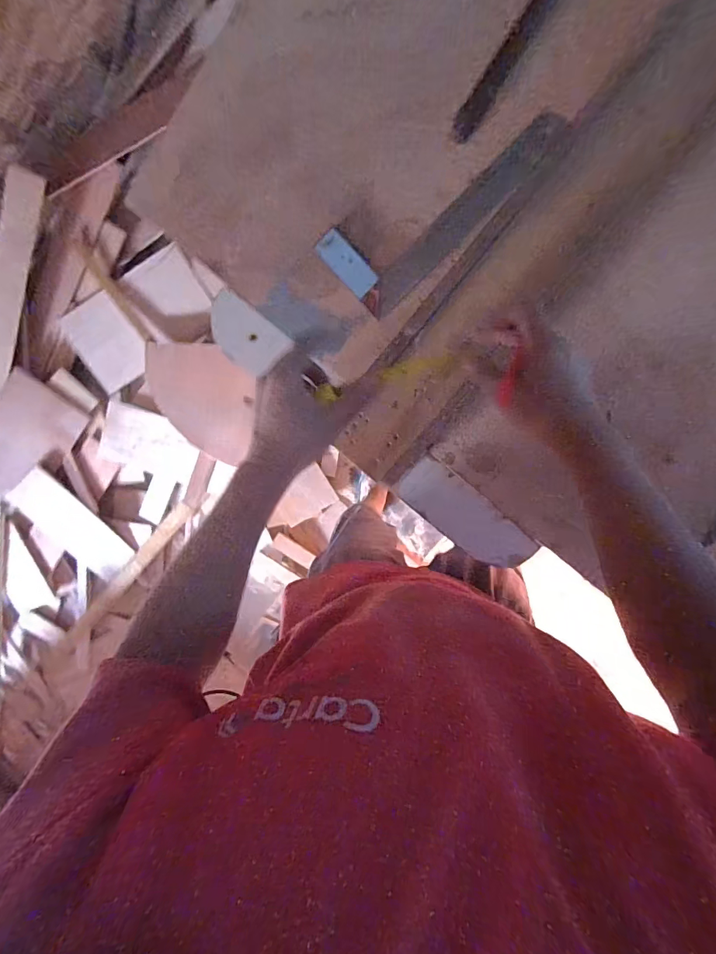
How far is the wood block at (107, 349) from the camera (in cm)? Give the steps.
Edge pixels: (76, 305), (134, 381)
True span ≈ 29.3 cm
Span in pixels = √((134 - 76)² + (381 - 305)²) = 96 px
Focal length ≈ 430 px
Distance from the camera = focal length × true span / span in pixels = 430 × 29.3 / 96 = 131.2 cm
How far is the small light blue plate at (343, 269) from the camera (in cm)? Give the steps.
Edge pixels: (322, 236), (373, 290)
True span ≈ 9.4 cm
Span in pixels = √((373 - 322)² + (290 - 236)²) = 74 px
Distance from the camera = focal length × true span / span in pixels = 430 × 9.4 / 74 = 54.6 cm
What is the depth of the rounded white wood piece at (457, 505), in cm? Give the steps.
Edge pixels: (409, 469), (522, 563)
True span ≈ 20.0 cm
Span in pixels = √((522 - 409)² + (563 - 469)²) = 147 px
Distance from the camera = focal length × true span / span in pixels = 430 × 20.0 / 147 = 58.5 cm
